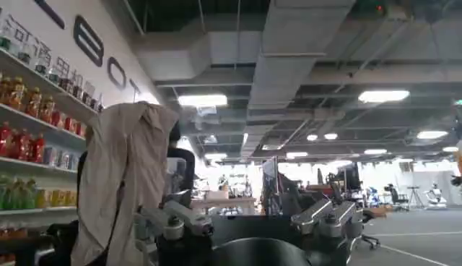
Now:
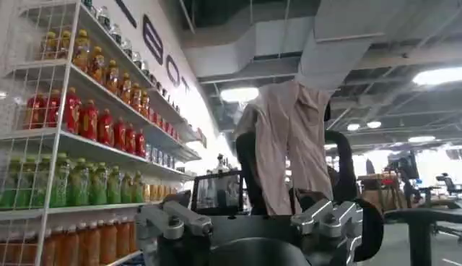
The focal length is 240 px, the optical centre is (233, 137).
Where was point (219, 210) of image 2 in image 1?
hidden
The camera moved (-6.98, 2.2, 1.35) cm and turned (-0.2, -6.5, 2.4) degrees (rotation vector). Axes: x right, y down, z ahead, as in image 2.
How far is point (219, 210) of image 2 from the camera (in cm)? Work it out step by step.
In image 1: hidden, so can't triangulate
Depth: about 136.3 cm
